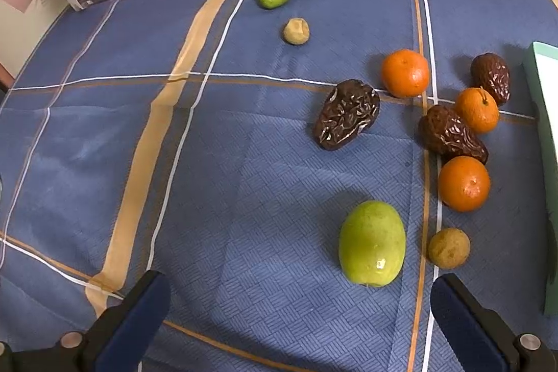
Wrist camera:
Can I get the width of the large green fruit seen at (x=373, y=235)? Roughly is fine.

Roughly 0.04 m.

